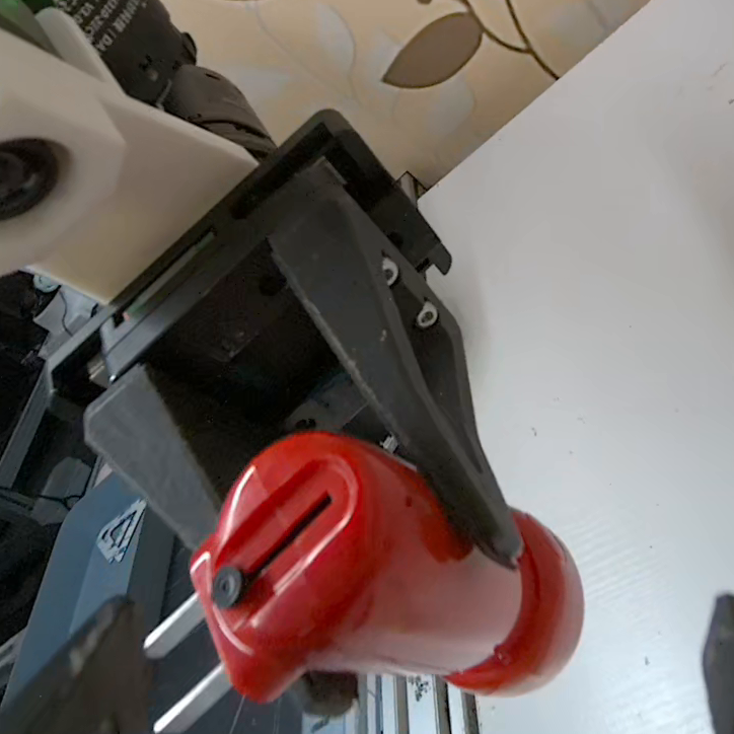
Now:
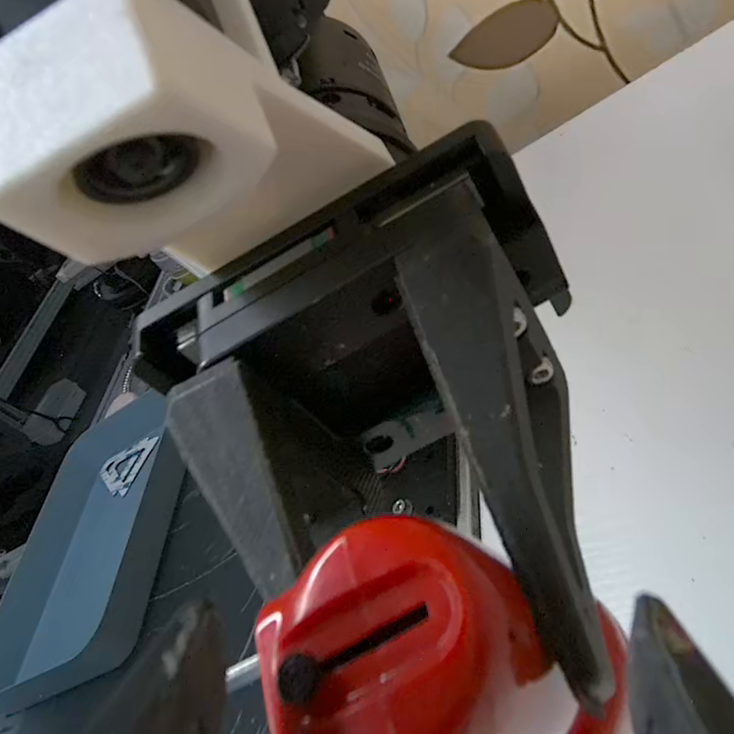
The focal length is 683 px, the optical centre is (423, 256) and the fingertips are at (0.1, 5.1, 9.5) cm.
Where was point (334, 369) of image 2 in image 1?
[240, 360]
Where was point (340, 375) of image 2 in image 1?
[249, 366]
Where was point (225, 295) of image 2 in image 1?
[124, 316]
